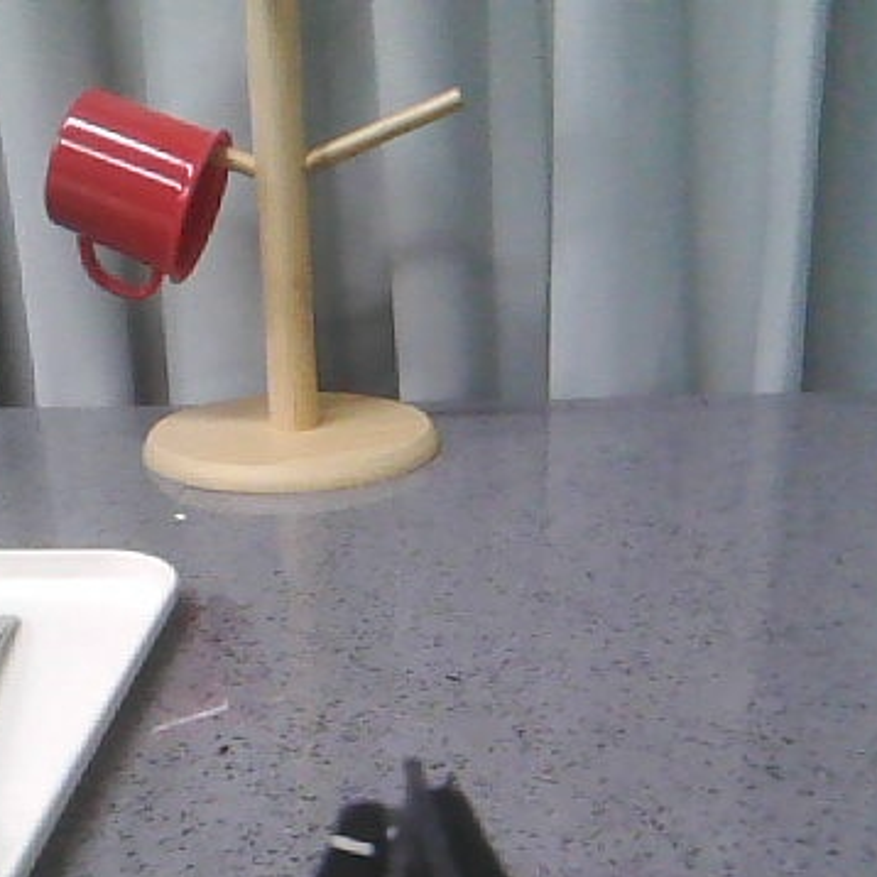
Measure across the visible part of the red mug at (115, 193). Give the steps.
Actual size ≈ 7.7 cm
Edge pixels: (48, 170), (212, 226)
Size in pixels = √((212 - 48)² + (226 - 170)²) = 173 px
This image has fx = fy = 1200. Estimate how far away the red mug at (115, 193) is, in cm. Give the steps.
Depth = focal length × actual size / size in pixels = 1200 × 7.7 / 173 = 53.4 cm
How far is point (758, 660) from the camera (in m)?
0.381
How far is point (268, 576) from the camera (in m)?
0.457
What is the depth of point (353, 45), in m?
0.644
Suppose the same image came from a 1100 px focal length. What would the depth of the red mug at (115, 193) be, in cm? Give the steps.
Depth = focal length × actual size / size in pixels = 1100 × 7.7 / 173 = 49.0 cm
